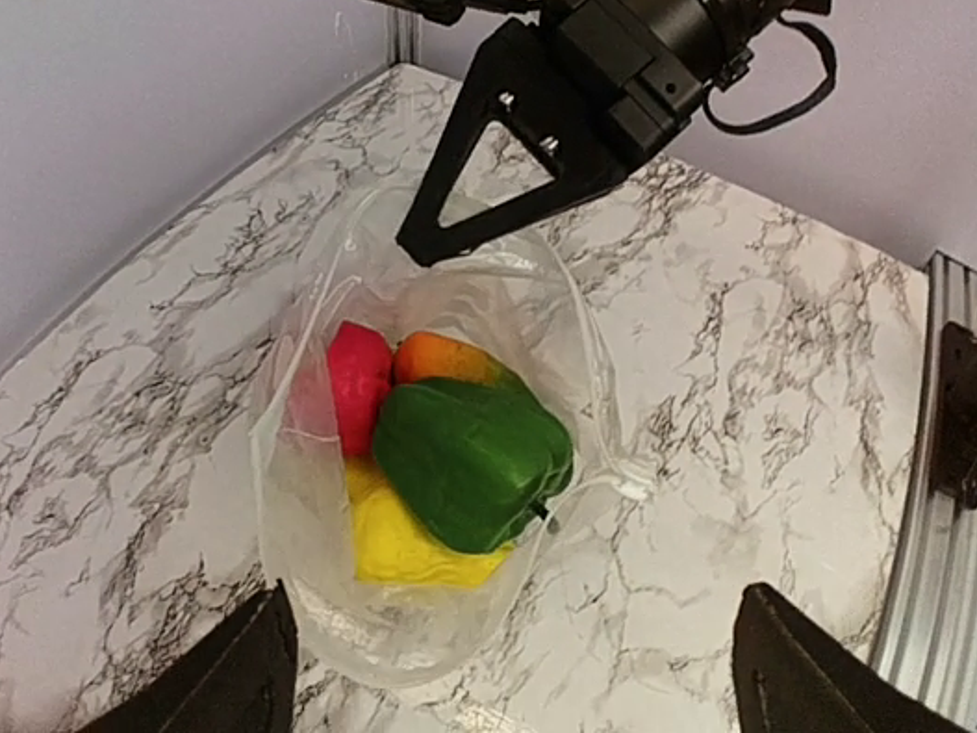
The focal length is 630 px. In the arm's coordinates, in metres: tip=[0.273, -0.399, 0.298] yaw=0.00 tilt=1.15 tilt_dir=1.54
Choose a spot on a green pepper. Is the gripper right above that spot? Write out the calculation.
Green pepper: at (477, 455)
Going straight down, the gripper lands at: (489, 720)
Gap right in the picture ≈ -0.007 m
Gap up in the picture ≈ 0.097 m
Picture right, in the arm's axes = (cos(yaw), sin(yaw)) = (cos(0.00), sin(0.00)) = (1.000, 0.000)
Picture up, in the arm's axes = (-sin(yaw), cos(yaw)) = (0.000, 1.000)
Move = gap right × picture right + gap up × picture up = -0.007 × (1.000, 0.000) + 0.097 × (0.000, 1.000) = (-0.007, 0.097) m
Target = tip + move = (0.273, -0.399) + (-0.007, 0.097) = (0.266, -0.302) m
Length of the move = √((-0.007)² + 0.097²) = 0.097 m
Lined up (within 0.02 m)? 0.097 ≥ 0.02, so no
